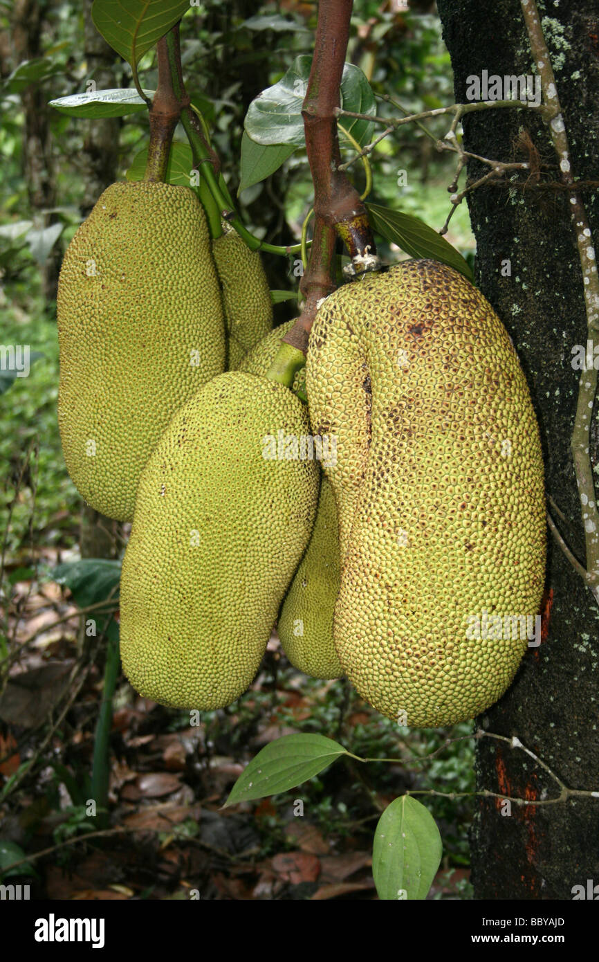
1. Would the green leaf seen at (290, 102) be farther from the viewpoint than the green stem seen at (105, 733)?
nope
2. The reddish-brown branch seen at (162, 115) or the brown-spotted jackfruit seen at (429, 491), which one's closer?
brown-spotted jackfruit
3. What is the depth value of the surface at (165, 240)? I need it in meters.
1.181
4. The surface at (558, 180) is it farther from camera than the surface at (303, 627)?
nope
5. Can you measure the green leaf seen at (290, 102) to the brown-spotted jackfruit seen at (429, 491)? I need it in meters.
0.435
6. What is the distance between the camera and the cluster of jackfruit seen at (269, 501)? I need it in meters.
1.098
